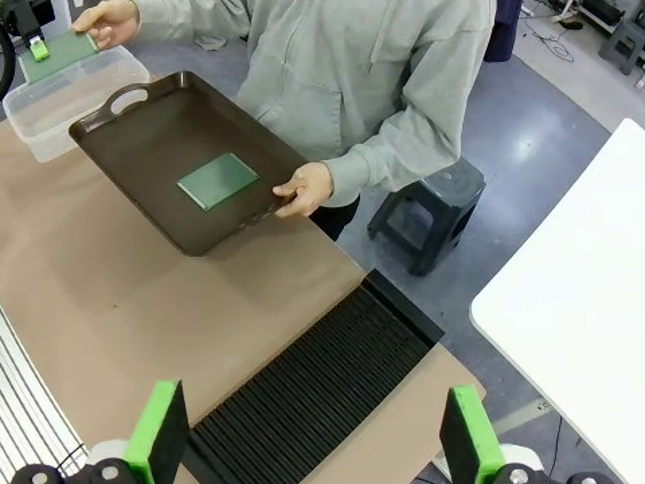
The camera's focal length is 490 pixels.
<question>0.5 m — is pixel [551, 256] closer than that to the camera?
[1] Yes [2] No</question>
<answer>2</answer>
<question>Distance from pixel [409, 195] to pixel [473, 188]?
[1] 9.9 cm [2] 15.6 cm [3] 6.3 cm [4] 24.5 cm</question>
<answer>4</answer>
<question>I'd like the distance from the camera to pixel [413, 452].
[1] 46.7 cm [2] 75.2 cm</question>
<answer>2</answer>
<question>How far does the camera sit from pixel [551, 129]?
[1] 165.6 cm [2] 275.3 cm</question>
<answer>2</answer>
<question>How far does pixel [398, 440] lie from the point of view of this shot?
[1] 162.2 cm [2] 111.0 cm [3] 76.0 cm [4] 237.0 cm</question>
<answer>3</answer>
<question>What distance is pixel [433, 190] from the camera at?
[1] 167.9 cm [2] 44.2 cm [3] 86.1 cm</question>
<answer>1</answer>
